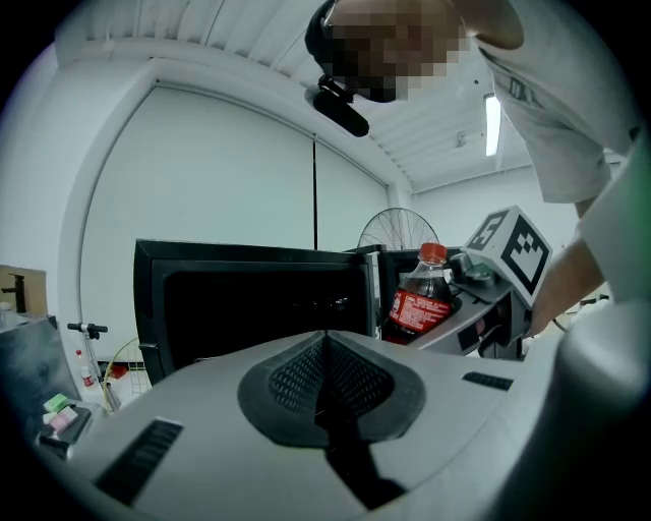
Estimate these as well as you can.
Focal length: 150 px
[INFO] the spot at (284, 125) depth from viewpoint: 1.24 meters.
[INFO] the spot at (441, 185) to the spot at (264, 208) dist: 3.32 meters.
[INFO] the spot at (381, 157) z distance from camera: 2.09 meters.
[INFO] the spot at (264, 208) observed depth: 1.11 meters.
